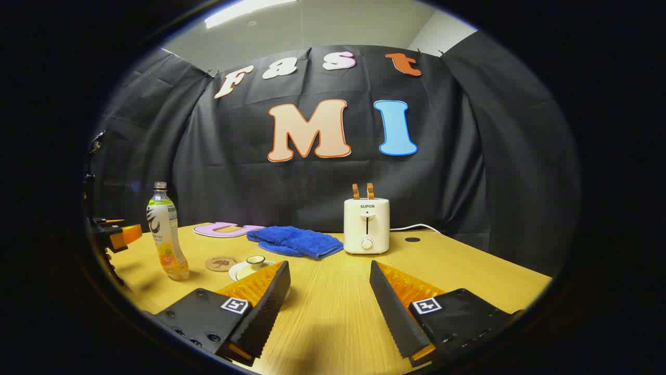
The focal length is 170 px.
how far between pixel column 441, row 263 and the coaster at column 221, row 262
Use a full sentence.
The Euclidean distance from pixel column 441, row 263 to the coaster at column 221, row 262 measures 55.3 centimeters.
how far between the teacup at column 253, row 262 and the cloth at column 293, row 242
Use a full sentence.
The Euclidean distance from the teacup at column 253, row 262 to the cloth at column 293, row 242 measures 28.5 centimeters.
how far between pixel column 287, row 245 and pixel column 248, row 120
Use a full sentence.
The Euclidean distance from pixel column 287, row 245 to pixel column 248, row 120 measures 79.1 centimeters.
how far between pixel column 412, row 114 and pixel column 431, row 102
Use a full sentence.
The Euclidean distance from pixel column 412, row 114 to pixel column 431, row 102 measures 15.9 centimeters.
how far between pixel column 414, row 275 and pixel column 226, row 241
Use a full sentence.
The Euclidean distance from pixel column 414, row 275 to pixel column 226, row 241 measures 63.3 centimeters.
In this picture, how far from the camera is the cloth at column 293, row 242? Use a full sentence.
The image puts the cloth at column 293, row 242 at a depth of 48.1 centimeters.
